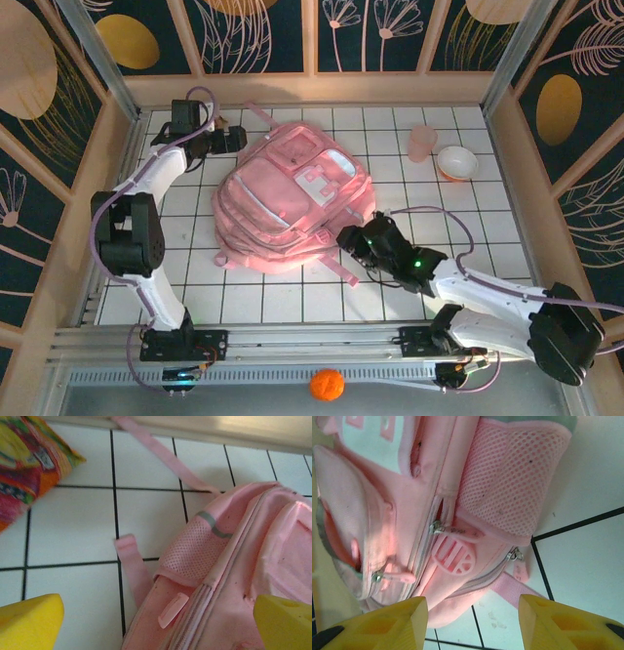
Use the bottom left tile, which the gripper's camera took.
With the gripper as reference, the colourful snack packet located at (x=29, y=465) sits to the left.
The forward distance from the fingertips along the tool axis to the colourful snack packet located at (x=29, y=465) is 5.9 in.
